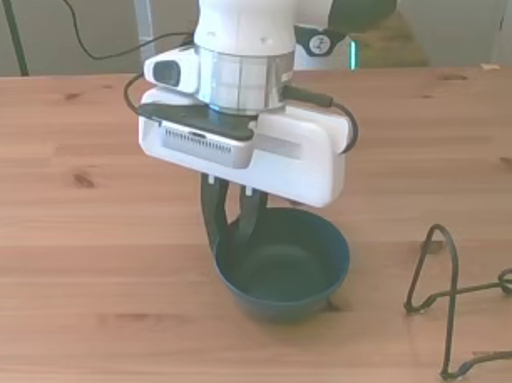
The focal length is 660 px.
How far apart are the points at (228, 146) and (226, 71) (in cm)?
8.2
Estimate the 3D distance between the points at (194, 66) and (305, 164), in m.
0.124
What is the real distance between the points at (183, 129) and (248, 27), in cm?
13.1
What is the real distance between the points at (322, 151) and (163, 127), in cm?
15.9
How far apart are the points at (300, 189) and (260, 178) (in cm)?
3.8
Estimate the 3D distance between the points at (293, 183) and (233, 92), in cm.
9.5
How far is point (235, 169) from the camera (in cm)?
58.8
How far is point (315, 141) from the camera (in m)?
0.538
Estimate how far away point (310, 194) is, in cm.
55.5
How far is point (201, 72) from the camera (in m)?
0.547
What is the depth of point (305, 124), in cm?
53.9
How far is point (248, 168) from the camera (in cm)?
58.0
